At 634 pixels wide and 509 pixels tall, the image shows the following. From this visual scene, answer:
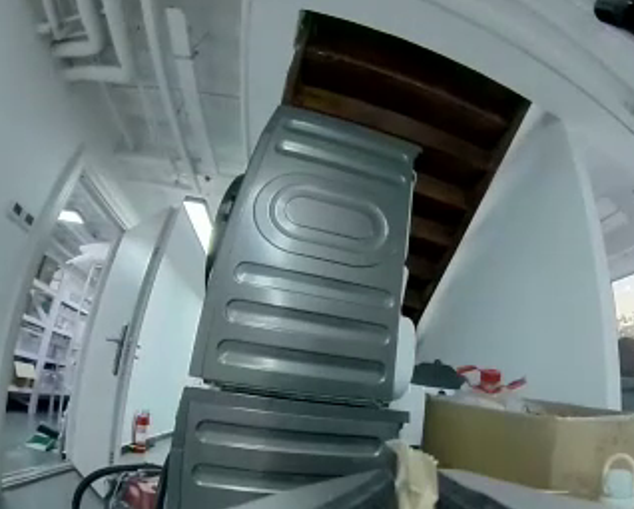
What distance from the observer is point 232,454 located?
55.7cm

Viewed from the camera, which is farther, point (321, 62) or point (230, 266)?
point (321, 62)

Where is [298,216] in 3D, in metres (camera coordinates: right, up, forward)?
(-0.048, 0.096, 0.802)

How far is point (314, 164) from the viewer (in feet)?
2.88

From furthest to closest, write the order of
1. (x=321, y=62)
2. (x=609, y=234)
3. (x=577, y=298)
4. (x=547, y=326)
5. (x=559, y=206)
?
(x=609, y=234)
(x=321, y=62)
(x=559, y=206)
(x=547, y=326)
(x=577, y=298)

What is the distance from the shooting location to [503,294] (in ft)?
4.69

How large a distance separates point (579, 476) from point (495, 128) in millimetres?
1755

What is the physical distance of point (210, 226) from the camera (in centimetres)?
289.5

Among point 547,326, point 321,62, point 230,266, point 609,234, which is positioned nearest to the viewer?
point 230,266

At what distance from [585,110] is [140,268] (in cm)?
295.3

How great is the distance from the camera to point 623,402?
2.366 ft

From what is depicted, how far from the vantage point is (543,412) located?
0.83 meters

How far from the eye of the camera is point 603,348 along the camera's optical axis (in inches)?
28.42

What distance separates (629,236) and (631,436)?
3522 millimetres

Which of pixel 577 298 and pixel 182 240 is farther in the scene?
pixel 182 240

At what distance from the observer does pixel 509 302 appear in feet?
4.46

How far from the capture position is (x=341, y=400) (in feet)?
2.06

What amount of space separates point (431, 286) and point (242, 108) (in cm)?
168.5

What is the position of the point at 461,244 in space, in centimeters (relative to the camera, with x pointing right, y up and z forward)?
(105.6, 11.0, 209.6)

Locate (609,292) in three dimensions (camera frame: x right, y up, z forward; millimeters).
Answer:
(1125, -85, 826)

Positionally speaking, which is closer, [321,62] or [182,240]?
[321,62]

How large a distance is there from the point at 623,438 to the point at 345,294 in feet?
2.57

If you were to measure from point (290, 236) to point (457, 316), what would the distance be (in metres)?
1.57
